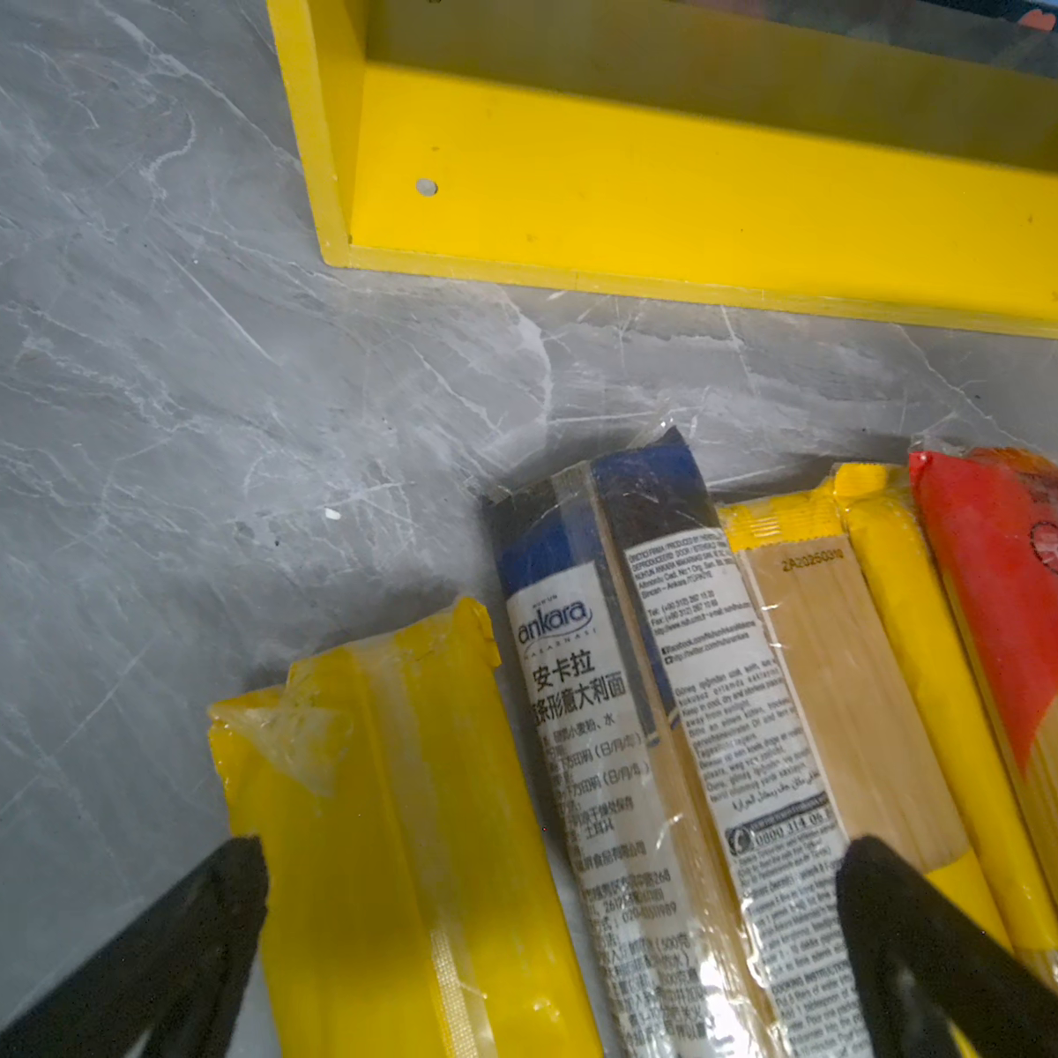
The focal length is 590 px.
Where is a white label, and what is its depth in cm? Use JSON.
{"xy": [782, 835], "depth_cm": 16.9}
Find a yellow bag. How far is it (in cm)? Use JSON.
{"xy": [418, 953], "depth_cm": 15.4}
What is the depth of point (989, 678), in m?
0.20
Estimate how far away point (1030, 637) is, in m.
0.20
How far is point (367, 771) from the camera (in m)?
0.17
